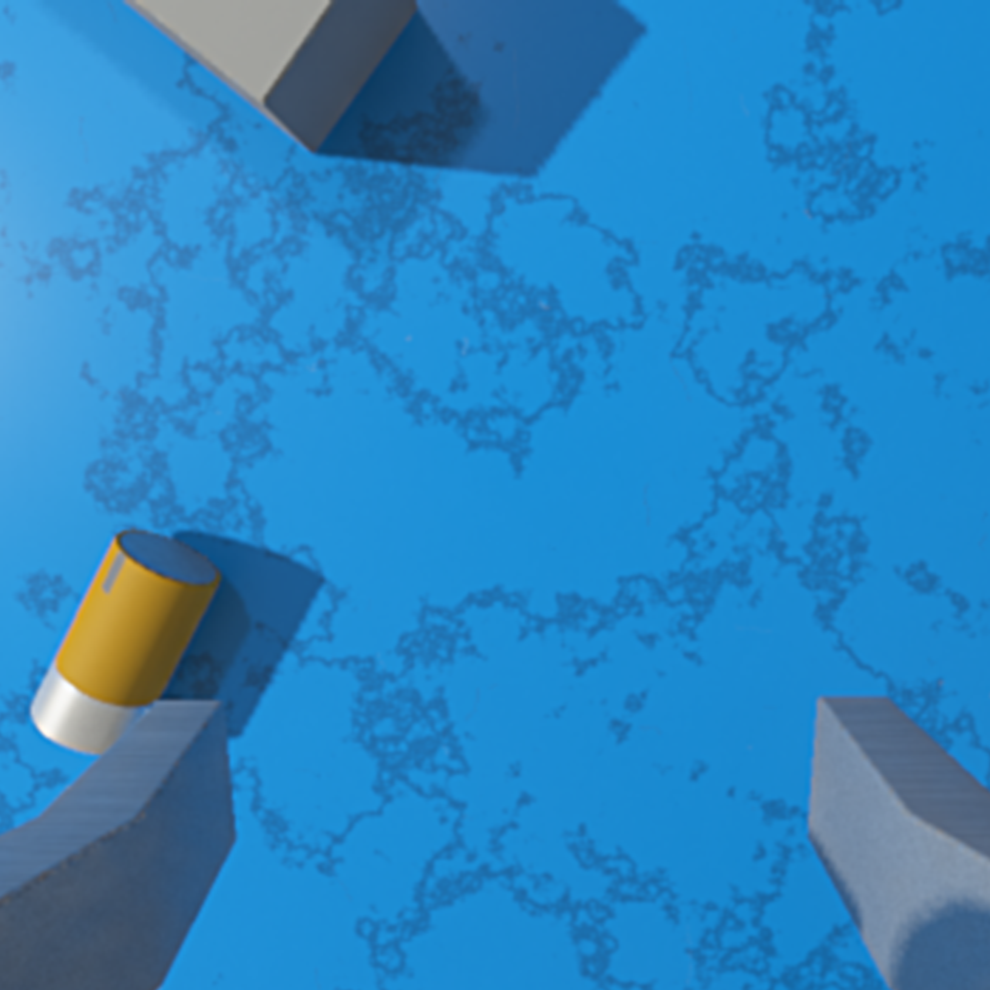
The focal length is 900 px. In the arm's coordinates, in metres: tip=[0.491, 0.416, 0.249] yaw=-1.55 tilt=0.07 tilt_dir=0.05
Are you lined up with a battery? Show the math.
Battery: pixel (123, 639)
Where the gripper would land: (517, 528)
Error right in the image ≈ -0.115 m
Error up in the image ≈ -0.025 m
Image right, in the arm's axes = (cos(yaw), sin(yaw)) = (cos(-1.55), sin(-1.55)) = (0.021, -1.000)
Image up, in the arm's axes = (-sin(yaw), cos(yaw)) = (1.000, 0.021)
Move = error right · image right + error up · image up = -0.115 · (0.021, -1.000) + (-0.025) · (1.000, 0.021) = (-0.027, 0.114) m
Goal = tip + move = (0.491, 0.416) + (-0.027, 0.114) = (0.464, 0.530) m
Distance to move = √((-0.027)² + 0.114²) = 0.117 m
Lined up (within 0.02 m)? 0.117 ≥ 0.02, so no
